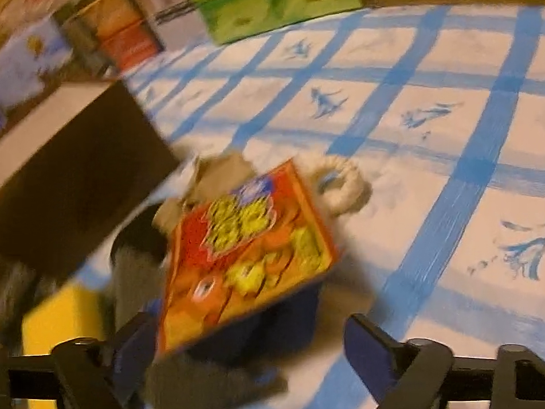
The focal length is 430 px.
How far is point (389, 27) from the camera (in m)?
0.463
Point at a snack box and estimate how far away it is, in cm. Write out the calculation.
Position in the image: (258, 245)
Edge pixels: (166, 290), (319, 214)
Size in the image = √((319 − 166)² + (290 − 214)²) = 171 px
Physical size ≈ 10.3 cm
Depth = focal length × physical size ÷ size in the image = 430 × 10.3 ÷ 171 = 25.9 cm
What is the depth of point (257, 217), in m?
0.268
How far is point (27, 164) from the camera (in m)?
0.351
